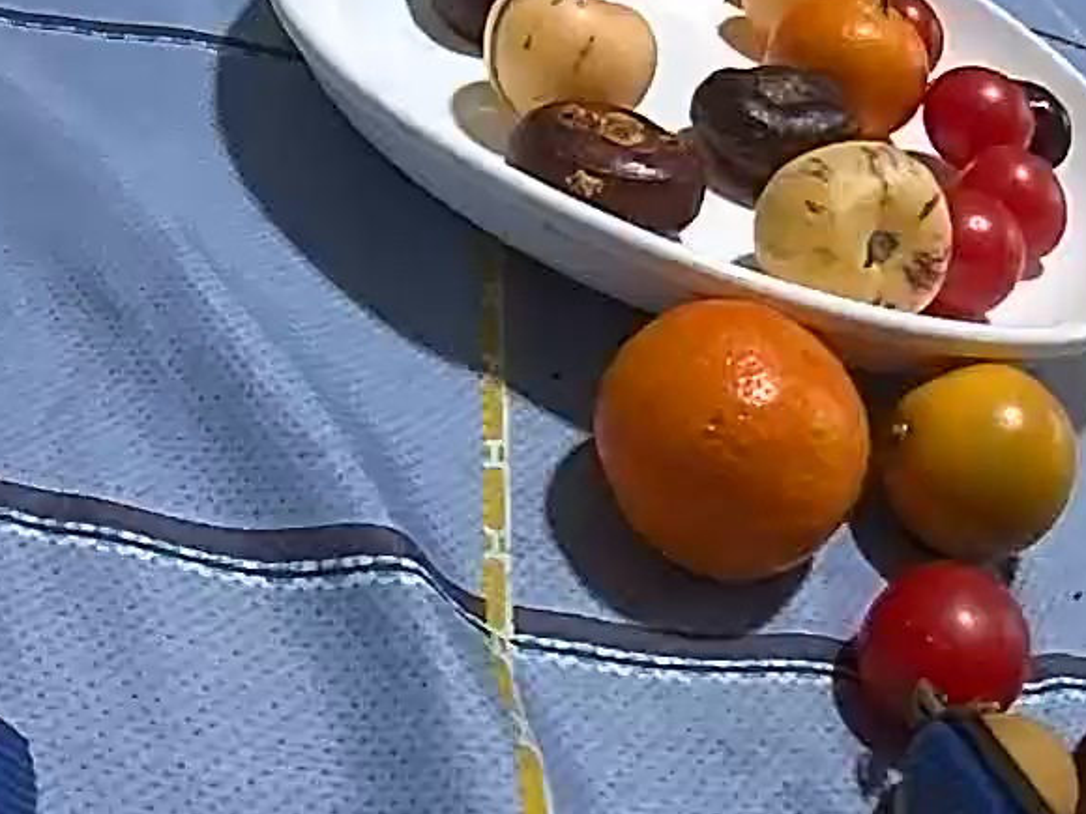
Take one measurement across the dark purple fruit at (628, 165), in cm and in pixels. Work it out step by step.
Actual size: about 4.1 cm
Opposite edges: (522, 117), (703, 199)
Apparent size = sqrt((703 - 522)^2 + (199 - 117)^2) = 199 px
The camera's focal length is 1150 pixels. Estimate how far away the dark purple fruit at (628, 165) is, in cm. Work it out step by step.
Distance = focal length * actual size / apparent size = 1150 * 4.1 / 199 = 23.7 cm
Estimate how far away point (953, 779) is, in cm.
10.0
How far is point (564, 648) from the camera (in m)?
0.179
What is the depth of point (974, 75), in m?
0.284
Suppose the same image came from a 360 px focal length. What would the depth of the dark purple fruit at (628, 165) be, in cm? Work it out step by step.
Distance = focal length * actual size / apparent size = 360 * 4.1 / 199 = 7.4 cm
